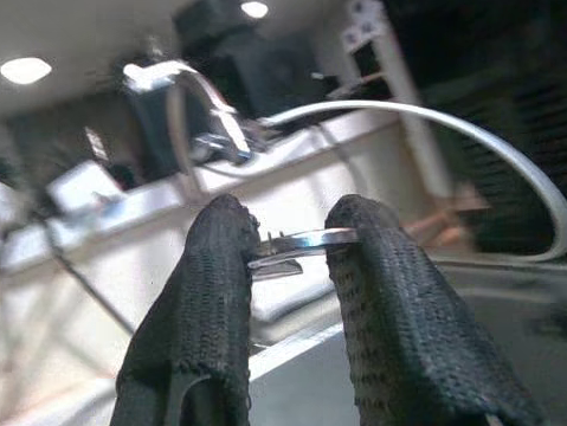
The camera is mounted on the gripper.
If I'm looking through this camera, how far away is the surface at column 400, row 252?
=> The distance from the camera to the surface at column 400, row 252 is 3.0 inches.
From the camera's point of view, is the surface at column 516, row 109 more than 8 inches away?
=> yes
Going by depth from the camera, is the surface at column 77, row 419 the nearer one relative to the surface at column 187, row 10?
=> yes
